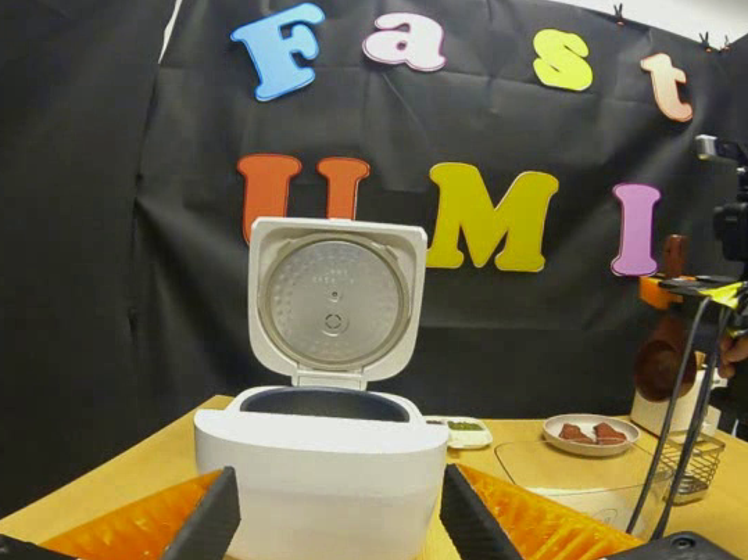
width of the lid near (x=337, y=269)? A rough figure will do. Reply in plain English.
Answer: About 23 centimeters across.
How far from the camera would you say the lid near (x=337, y=269) is? A rough figure will do. Reply in plain English.
Answer: Approximately 58 centimeters.
